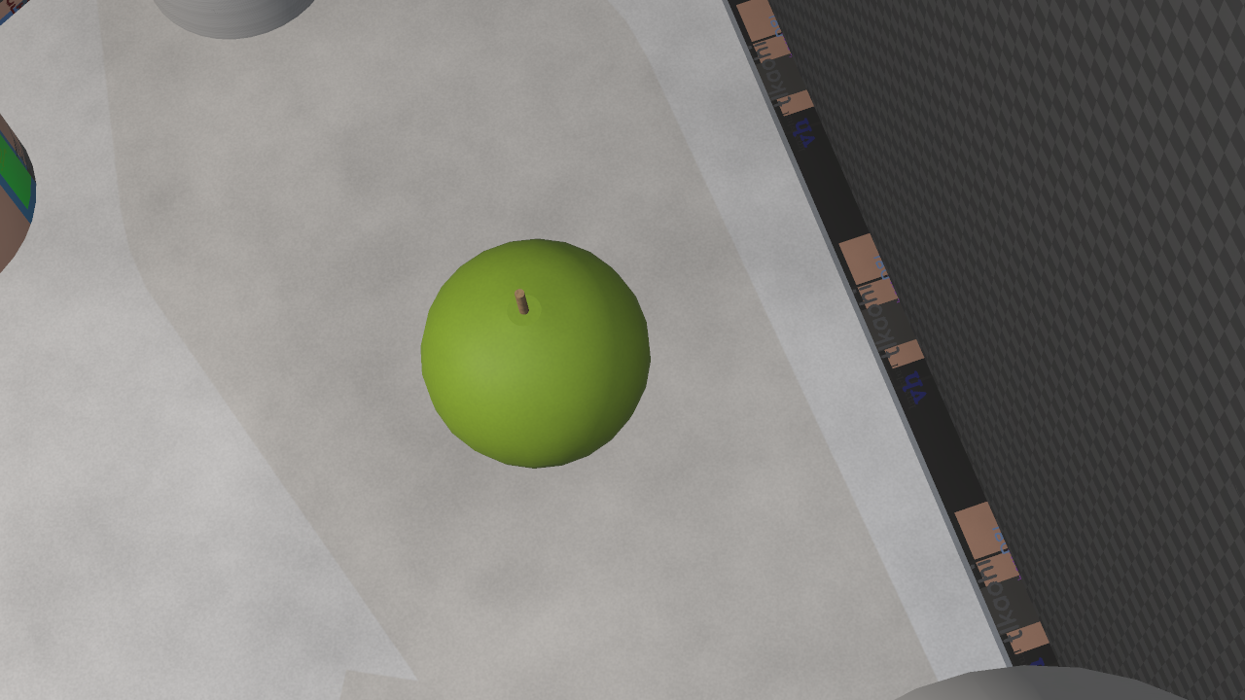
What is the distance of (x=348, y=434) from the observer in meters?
0.539

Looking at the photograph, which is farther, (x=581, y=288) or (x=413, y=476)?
(x=413, y=476)

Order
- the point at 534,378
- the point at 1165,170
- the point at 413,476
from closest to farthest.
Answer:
1. the point at 534,378
2. the point at 413,476
3. the point at 1165,170

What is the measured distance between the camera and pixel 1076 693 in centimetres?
25.4

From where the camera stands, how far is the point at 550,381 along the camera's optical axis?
1.595 feet

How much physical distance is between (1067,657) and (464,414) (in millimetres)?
824

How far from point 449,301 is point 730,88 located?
0.126 m

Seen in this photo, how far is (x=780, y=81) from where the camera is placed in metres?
1.445

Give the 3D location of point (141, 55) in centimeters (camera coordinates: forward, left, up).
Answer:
(59.3, 14.7, 9.0)

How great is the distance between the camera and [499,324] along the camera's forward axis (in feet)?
1.602

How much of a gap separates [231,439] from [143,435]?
2.5cm

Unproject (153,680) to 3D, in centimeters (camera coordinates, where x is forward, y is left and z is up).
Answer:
(51.5, 12.5, -8.8)

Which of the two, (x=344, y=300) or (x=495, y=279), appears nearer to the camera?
(x=495, y=279)

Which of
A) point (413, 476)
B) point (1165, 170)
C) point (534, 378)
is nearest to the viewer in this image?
point (534, 378)

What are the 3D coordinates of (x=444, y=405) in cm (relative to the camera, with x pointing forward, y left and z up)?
(50.1, 4.6, -1.4)

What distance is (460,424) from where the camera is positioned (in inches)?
19.67

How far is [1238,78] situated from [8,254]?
16.88 inches

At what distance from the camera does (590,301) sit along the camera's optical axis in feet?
1.617

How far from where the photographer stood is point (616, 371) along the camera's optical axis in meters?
0.494

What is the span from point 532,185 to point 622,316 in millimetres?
83

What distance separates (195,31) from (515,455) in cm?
18.6

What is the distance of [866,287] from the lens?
1.375 meters
